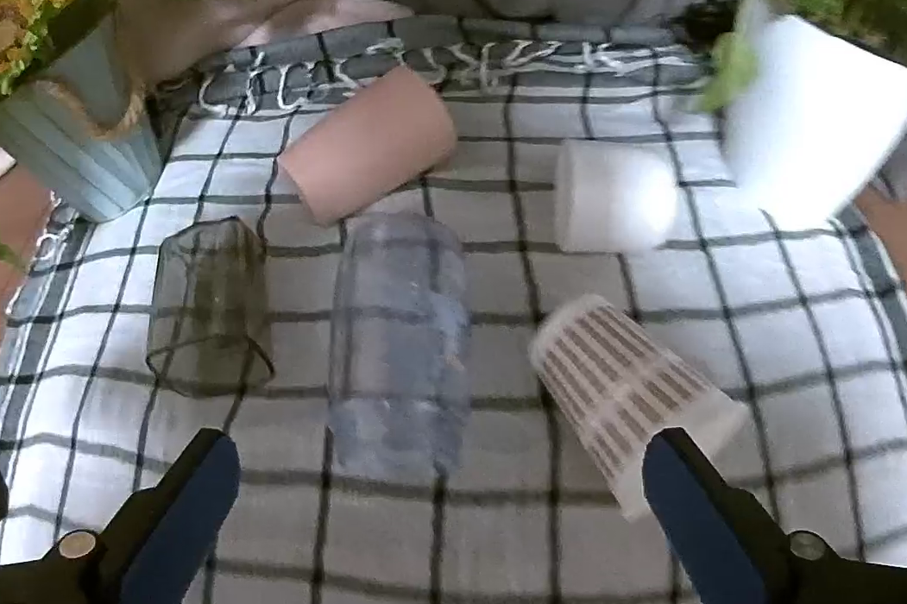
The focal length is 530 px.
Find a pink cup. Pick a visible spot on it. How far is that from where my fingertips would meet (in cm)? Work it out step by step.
Where the fingertips would meet: pixel (442, 431), depth ≈ 12.9 cm
Pink cup: pixel (394, 129), depth ≈ 32.8 cm
Forward = object depth − fingertip depth = 32.8 − 12.9 = 19.9 cm
Right of the fingertips ≈ -2.9 cm
Down from the fingertips ≈ -13.5 cm
Straight-line distance = √(forward² + right² + down²) = √(19.9² + (-2.9)² + (-13.5)²) = 24.2 cm
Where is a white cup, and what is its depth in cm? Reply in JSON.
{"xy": [614, 192], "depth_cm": 27.6}
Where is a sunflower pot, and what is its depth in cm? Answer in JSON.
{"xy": [78, 126], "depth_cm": 31.1}
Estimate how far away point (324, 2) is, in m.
0.437
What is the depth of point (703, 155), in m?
0.363
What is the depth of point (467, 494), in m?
0.248
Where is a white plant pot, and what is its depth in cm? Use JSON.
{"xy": [826, 110], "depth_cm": 23.4}
